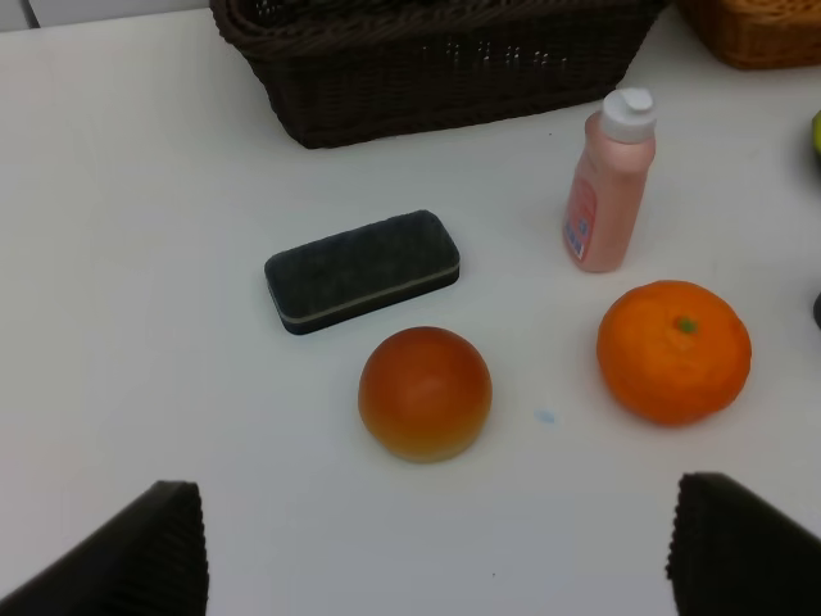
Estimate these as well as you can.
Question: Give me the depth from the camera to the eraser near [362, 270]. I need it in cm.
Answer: 41.9 cm

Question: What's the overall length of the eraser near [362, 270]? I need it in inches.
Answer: 4.1 in

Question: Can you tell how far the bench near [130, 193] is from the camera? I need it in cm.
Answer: 47.9 cm

